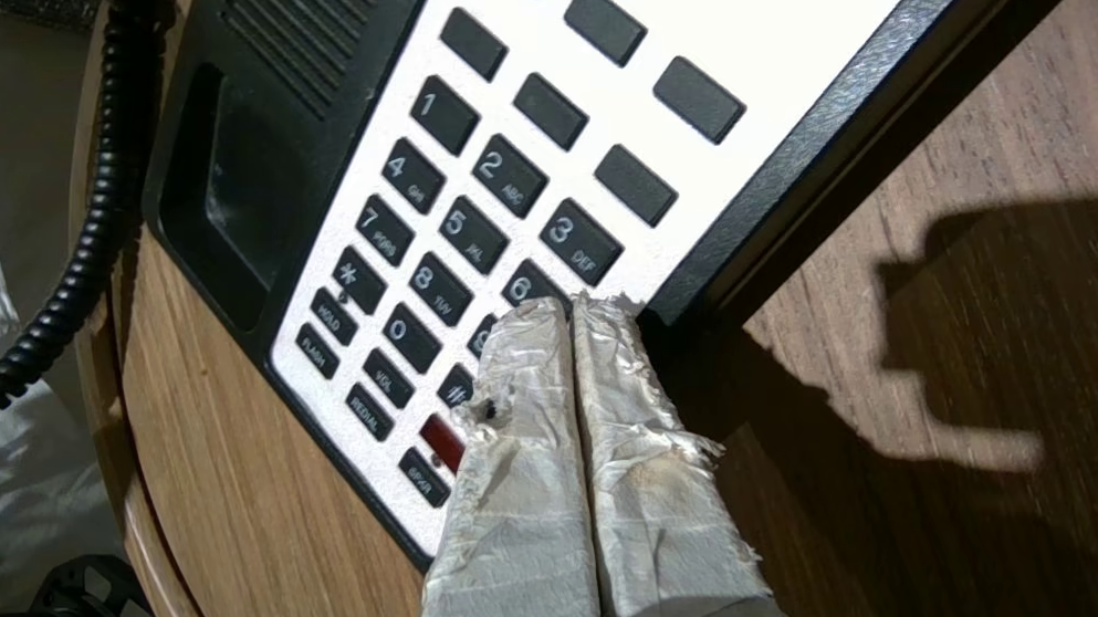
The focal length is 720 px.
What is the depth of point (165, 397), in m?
0.284
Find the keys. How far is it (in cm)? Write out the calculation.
Position in the image: (458, 229)
Endpoints: (449, 211), (497, 259)
Apparent size = √((497 − 449)² + (259 − 211)²) = 68 px
True size ≈ 1.5 cm
Depth = focal length × true size / apparent size = 720 × 1.5 / 68 = 15.9 cm
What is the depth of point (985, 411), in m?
0.145
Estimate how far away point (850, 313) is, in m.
0.155
